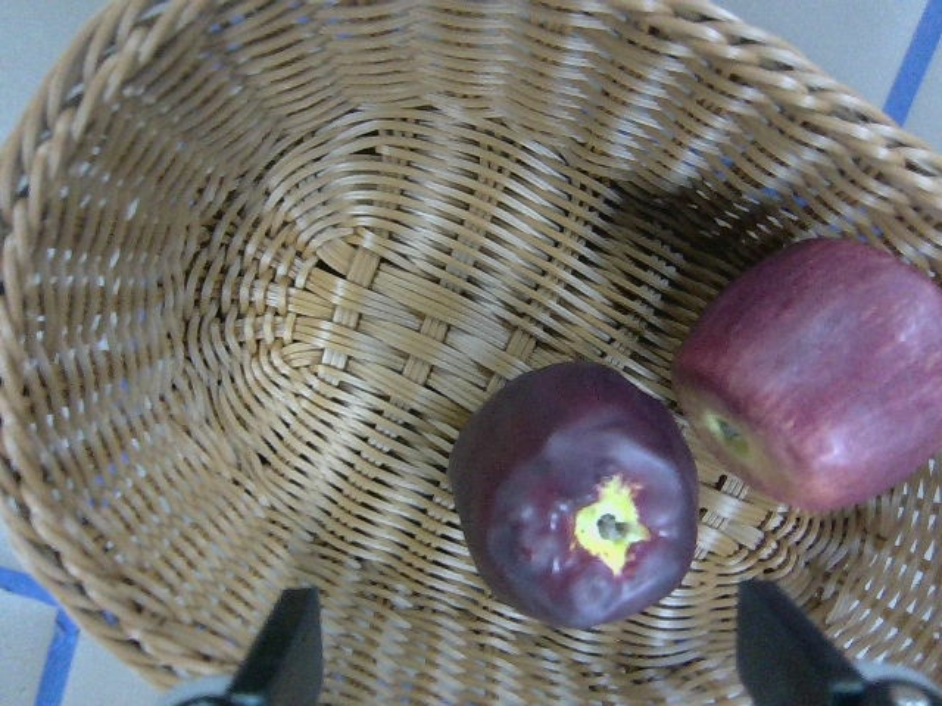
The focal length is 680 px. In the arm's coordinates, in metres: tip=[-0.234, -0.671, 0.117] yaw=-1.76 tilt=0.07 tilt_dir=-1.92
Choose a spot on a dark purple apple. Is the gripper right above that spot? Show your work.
Dark purple apple: at (574, 471)
Going straight down, the gripper lands at: (513, 562)
Offset right in the picture ≈ 0.016 m
Offset up in the picture ≈ 0.026 m
Picture right, in the arm's axes = (cos(yaw), sin(yaw)) = (cos(-1.76), sin(-1.76)) = (-0.188, -0.982)
Picture up, in the arm's axes = (-sin(yaw), cos(yaw)) = (0.982, -0.188)
Move = offset right × picture right + offset up × picture up = 0.016 × (-0.188, -0.982) + 0.026 × (0.982, -0.188) = (0.023, -0.021) m
Target = tip + move = (-0.234, -0.671) + (0.023, -0.021) = (-0.211, -0.692) m
Distance to move = √(0.023² + (-0.021)²) = 0.031 m
Lined up (within 0.02 m)? 0.031 ≥ 0.02, so no
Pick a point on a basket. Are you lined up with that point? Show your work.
Basket: at (299, 224)
Going straight down, the gripper lands at: (513, 562)
Offset right in the picture ≈ -0.064 m
Offset up in the picture ≈ 0.094 m
Picture right, in the arm's axes = (cos(yaw), sin(yaw)) = (cos(-1.76), sin(-1.76)) = (-0.188, -0.982)
Picture up, in the arm's axes = (-sin(yaw), cos(yaw)) = (0.982, -0.188)
Move = offset right × picture right + offset up × picture up = -0.064 × (-0.188, -0.982) + 0.094 × (0.982, -0.188) = (0.104, 0.045) m
Target = tip + move = (-0.234, -0.671) + (0.104, 0.045) = (-0.130, -0.626) m
Distance to move = √(0.104² + 0.045²) = 0.113 m
Lined up (within 0.02 m)? 0.113 ≥ 0.02, so no
